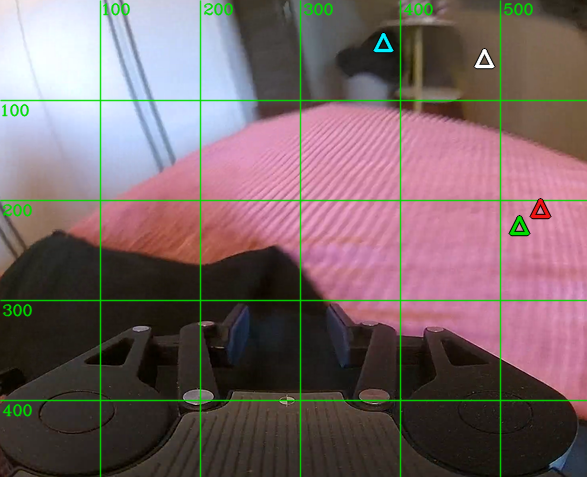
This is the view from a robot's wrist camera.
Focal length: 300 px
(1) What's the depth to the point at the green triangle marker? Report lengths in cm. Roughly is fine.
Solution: 22 centimeters
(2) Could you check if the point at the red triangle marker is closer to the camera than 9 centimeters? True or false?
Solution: false
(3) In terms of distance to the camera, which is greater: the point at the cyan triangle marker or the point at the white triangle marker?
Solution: the point at the cyan triangle marker
